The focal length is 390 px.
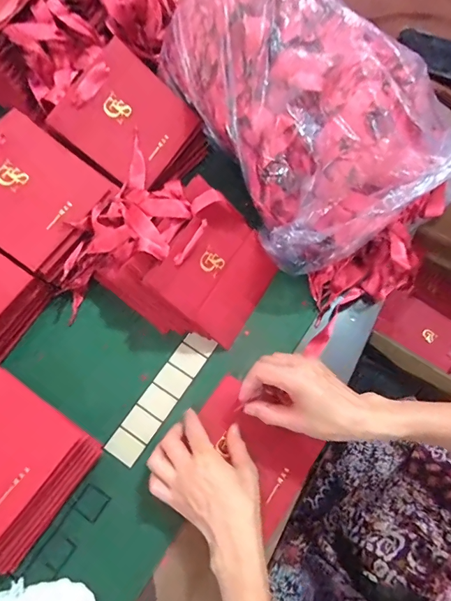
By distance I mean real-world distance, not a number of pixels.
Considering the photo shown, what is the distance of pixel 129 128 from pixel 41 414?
364mm

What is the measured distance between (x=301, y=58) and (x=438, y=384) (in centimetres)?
48.1

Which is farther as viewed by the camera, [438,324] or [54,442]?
[438,324]

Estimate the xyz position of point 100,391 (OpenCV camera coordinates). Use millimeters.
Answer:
(-146, 108, 462)

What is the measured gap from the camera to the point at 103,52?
512 millimetres

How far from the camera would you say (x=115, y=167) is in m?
0.51

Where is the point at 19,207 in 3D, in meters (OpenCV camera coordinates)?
(-0.238, -0.106, 0.466)

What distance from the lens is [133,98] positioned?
0.52m

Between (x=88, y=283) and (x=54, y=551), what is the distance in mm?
304

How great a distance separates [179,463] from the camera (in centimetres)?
39.3

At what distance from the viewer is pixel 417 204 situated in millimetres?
481

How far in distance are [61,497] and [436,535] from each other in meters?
0.40

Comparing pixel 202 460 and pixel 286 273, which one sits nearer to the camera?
pixel 202 460

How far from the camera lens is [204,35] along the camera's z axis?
0.48m

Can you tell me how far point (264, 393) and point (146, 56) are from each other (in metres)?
0.54

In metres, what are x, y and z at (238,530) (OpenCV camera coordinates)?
(0.012, 0.209, 0.348)

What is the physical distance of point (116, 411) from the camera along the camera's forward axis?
0.46 m

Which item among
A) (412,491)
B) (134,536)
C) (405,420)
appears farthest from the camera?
(412,491)

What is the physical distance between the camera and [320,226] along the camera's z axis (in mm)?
462

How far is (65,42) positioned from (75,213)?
0.26 m

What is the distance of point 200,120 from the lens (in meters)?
0.55

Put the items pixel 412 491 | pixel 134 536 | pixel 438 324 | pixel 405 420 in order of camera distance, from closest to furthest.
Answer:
1. pixel 405 420
2. pixel 134 536
3. pixel 412 491
4. pixel 438 324

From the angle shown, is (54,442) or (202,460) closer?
(202,460)
